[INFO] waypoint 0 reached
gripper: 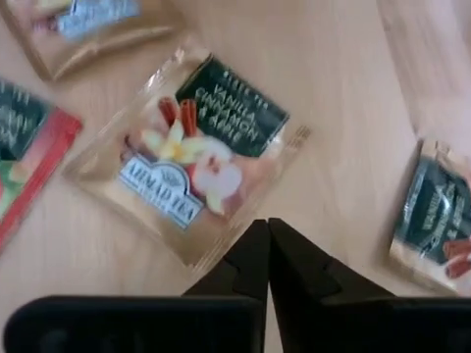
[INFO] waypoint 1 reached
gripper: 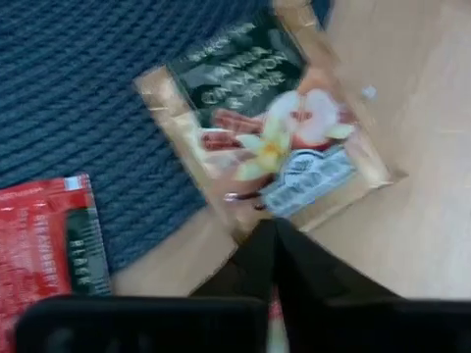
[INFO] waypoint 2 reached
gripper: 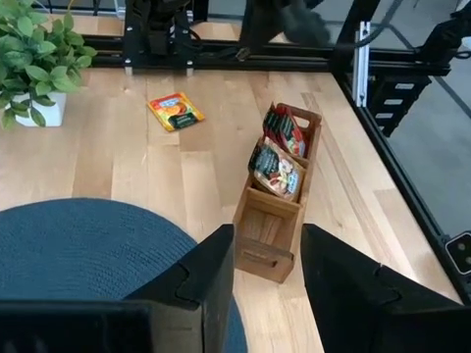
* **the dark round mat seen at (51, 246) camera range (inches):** 14.2
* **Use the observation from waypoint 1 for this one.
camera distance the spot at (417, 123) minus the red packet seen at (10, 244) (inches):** 1.1
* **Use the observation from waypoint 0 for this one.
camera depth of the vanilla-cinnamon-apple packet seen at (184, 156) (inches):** 5.1
